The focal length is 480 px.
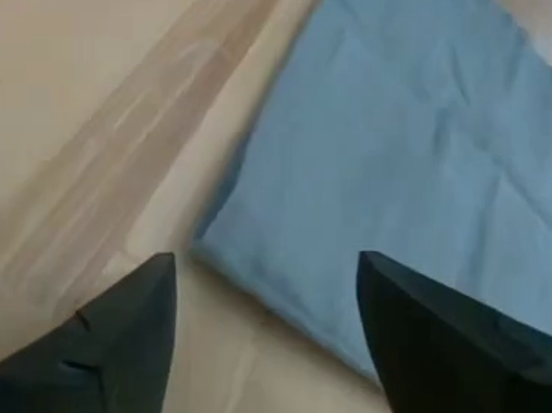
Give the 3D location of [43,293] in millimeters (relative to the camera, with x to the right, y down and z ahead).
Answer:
(-51, 19, 101)

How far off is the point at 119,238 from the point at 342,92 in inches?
4.01

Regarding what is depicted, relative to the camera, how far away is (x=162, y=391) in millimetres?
89

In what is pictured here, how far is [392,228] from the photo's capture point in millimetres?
175

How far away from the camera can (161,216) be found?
0.404ft

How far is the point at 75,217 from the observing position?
109 mm

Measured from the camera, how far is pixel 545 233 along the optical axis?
0.243m

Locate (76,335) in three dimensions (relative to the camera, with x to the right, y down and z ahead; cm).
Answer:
(-2.7, 1.8, 6.4)

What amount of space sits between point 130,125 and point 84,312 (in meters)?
0.065

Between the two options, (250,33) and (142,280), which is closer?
(142,280)

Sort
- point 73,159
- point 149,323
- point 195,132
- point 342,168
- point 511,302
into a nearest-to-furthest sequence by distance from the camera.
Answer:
1. point 149,323
2. point 73,159
3. point 195,132
4. point 342,168
5. point 511,302

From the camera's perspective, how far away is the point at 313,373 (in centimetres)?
14.1

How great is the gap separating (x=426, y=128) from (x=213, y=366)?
0.442ft

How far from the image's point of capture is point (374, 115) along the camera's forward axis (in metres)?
0.186

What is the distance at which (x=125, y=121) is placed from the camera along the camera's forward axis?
12.3 cm

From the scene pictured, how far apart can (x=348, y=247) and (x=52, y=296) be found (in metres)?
0.092

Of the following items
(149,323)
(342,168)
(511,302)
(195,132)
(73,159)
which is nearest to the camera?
(149,323)

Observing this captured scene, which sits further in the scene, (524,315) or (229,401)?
(524,315)

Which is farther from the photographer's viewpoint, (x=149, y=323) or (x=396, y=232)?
(x=396, y=232)

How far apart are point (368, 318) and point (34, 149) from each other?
0.082 meters

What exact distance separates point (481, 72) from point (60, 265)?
0.727 ft

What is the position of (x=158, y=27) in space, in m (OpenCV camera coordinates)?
(-0.034, -0.052, 0.137)

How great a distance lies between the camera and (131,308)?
74 millimetres
